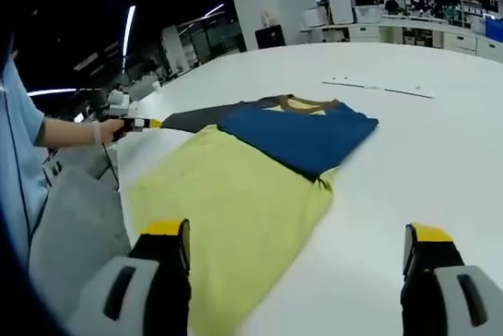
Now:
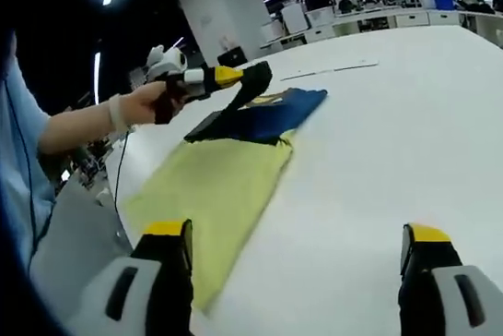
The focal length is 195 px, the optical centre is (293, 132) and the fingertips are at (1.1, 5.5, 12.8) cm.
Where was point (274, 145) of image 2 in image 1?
[311, 182]
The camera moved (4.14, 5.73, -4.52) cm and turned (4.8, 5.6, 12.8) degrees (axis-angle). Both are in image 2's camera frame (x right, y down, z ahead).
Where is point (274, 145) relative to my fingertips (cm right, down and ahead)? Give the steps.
In image 1: (311, 182)
Lens distortion: small
Without the rotation = (311, 182) rotated by (-4.8, -5.6, -12.8) degrees = (305, 196)
Disparity in y = 196 - 145 = 51 px
Pixels from centre = 196 - 132 = 64 px
Depth = (focal length × move down - pixels from centre × move ahead) / disparity = (195 × 5.73 - 64 × (-4.52)) / 51 = (1117.35 - (-289.28)) / 51 = 1406.63 / 51 = 27.6 cm
Right of the camera = (x - centre x) × depth / focal length = (274 - 293) × 27.6 / 195 = -2.7 cm
Down from the camera = (y - centre y) × depth / focal length = (145 - 132) × 27.6 / 195 = 1.8 cm
From the fingertips = (right, down, depth) - fingertips = (-2.7, 1.8, 27.6) - (1.1, 5.5, 12.8) = (-3.8, -3.7, 14.8) cm
Would the fingertips close on that exact spot? no
